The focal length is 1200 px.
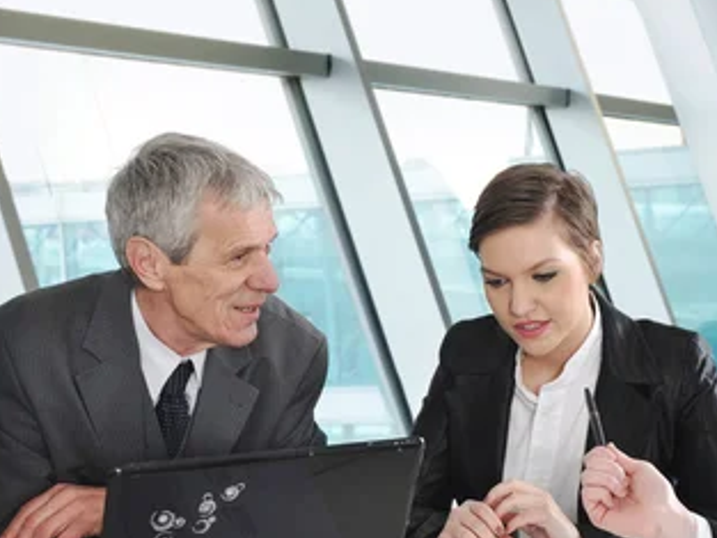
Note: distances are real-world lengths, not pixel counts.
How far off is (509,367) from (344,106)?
2.16 metres

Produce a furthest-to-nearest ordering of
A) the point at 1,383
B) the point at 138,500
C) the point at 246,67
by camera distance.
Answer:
the point at 246,67, the point at 1,383, the point at 138,500

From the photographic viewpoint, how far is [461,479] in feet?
7.81

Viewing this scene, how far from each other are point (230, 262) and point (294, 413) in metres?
0.32

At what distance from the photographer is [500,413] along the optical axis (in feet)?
7.70

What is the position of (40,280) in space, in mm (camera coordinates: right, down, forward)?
(-908, 34, 3492)

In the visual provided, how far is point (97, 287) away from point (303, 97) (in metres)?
2.28

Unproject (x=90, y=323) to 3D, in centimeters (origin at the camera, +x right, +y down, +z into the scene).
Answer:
(-48, 10, 219)

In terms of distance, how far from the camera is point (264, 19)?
443 cm

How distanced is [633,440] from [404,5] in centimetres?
317

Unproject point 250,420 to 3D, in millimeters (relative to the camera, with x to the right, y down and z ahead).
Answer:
(-199, 281, 2235)

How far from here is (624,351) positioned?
7.48ft

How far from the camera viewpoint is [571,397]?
2319 mm

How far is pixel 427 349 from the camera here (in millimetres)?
4497

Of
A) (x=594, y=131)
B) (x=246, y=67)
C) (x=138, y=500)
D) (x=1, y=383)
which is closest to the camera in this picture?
(x=138, y=500)

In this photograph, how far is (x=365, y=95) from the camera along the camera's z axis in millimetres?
4335

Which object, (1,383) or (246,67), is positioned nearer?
(1,383)

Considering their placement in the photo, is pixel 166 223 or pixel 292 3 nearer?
pixel 166 223

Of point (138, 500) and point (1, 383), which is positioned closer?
point (138, 500)

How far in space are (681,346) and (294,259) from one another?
7.70 feet

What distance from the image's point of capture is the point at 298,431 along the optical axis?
7.59 ft

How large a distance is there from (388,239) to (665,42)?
1386mm

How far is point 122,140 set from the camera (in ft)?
12.7
